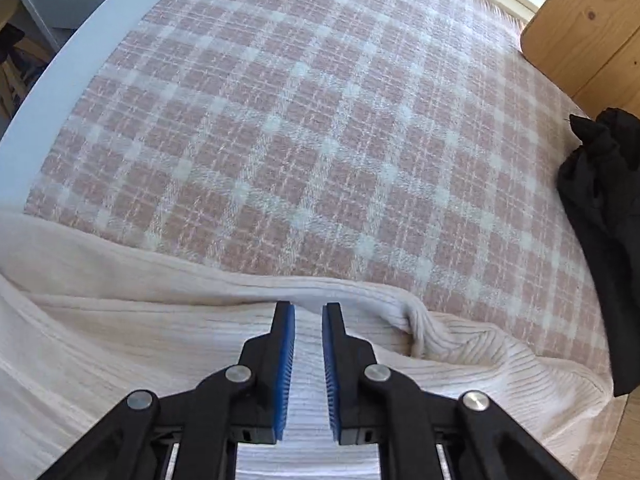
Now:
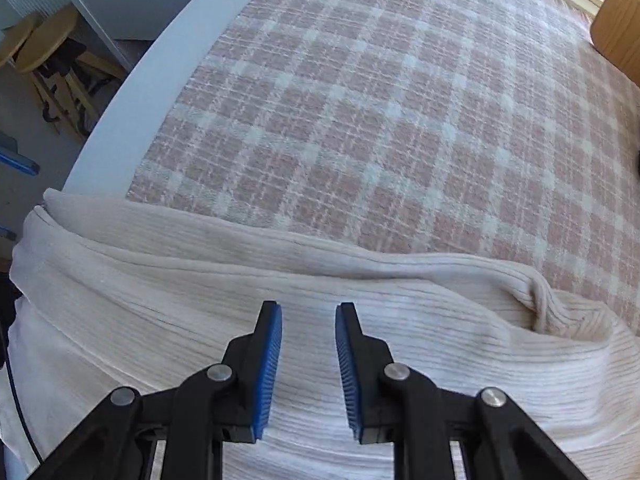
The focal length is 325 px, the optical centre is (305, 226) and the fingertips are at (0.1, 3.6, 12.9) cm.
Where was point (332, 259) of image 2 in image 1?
[202, 284]
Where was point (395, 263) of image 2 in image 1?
[260, 287]
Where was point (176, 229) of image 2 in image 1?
[61, 246]
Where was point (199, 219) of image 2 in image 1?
[79, 236]
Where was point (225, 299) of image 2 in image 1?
[106, 334]
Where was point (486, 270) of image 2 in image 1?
[352, 295]
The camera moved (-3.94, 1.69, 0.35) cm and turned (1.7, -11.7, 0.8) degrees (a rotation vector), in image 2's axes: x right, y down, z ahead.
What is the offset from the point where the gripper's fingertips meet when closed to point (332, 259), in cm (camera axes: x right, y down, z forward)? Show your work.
In image 1: (202, 284)
Lens distortion: too large to triangulate
Depth by eye ≈ 16.4 cm
Right of the camera = (x − centre x) × depth / focal length = (332 − 305) × 16.4 / 325 = 1.4 cm
Down from the camera = (y − centre y) × depth / focal length = (259 − 226) × 16.4 / 325 = 1.7 cm
From the fingertips = (right, down, depth) − fingertips = (1.4, 1.7, 16.4) − (0.1, 3.6, 12.9) = (1.3, -1.9, 3.5) cm
Would the fingertips close on that exact spot? no
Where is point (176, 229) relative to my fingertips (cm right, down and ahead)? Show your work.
In image 1: (61, 246)
Lens distortion: too large to triangulate
Depth by eye ≈ 18.1 cm
Right of the camera ≈ -7.6 cm
Down from the camera ≈ 0.2 cm
From the fingertips = (right, down, depth) − fingertips = (-7.6, 0.2, 18.1) − (0.1, 3.6, 12.9) = (-7.7, -3.4, 5.2) cm
Would the fingertips close on that exact spot? no
